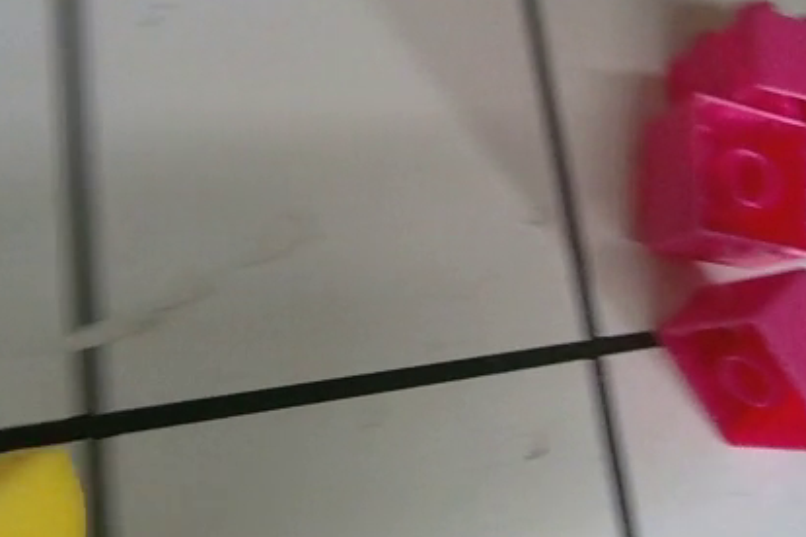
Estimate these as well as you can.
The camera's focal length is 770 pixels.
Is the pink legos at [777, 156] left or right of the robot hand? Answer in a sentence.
Measured against the claw, the pink legos at [777, 156] lies right.
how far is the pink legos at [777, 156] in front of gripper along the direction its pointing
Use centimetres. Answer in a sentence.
Counting only the direction the gripper points, the pink legos at [777, 156] is ahead of the jaw tips by 8.9 centimetres.
